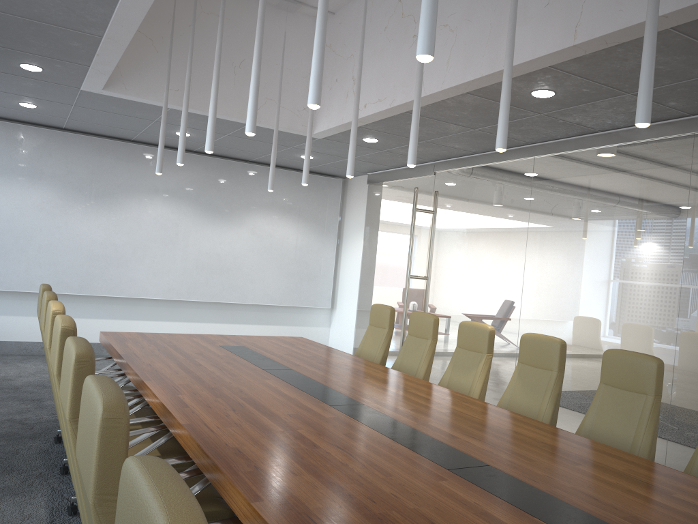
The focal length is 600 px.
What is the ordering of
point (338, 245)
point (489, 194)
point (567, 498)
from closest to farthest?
point (567, 498) < point (489, 194) < point (338, 245)

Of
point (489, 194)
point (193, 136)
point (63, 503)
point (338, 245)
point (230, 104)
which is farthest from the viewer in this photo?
point (338, 245)

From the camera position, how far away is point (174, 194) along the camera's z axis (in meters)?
10.1

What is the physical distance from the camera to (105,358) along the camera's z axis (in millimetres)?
5740

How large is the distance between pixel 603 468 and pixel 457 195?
5931mm

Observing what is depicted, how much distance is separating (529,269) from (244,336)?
138 inches

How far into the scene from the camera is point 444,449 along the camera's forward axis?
3158mm

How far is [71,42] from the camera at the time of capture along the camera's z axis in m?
5.22

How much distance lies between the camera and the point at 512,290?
7544 mm

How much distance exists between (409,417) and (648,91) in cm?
226

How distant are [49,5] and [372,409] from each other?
12.2ft

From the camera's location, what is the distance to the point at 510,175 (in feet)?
25.5

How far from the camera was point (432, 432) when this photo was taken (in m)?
3.49

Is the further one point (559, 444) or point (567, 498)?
point (559, 444)

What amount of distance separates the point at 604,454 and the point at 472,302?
4.86 metres

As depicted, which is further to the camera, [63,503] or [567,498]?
[63,503]

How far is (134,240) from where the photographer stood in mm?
9773

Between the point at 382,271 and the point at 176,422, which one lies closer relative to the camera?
the point at 176,422

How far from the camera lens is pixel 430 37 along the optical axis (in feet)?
7.60

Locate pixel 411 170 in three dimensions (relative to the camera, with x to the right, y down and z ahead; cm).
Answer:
(100, -147, 970)

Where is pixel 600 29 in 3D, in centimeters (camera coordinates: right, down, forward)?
(168, -155, 405)

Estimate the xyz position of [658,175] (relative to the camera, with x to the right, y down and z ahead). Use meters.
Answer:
(3.05, -0.86, 5.95)

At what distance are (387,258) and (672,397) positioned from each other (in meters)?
5.25
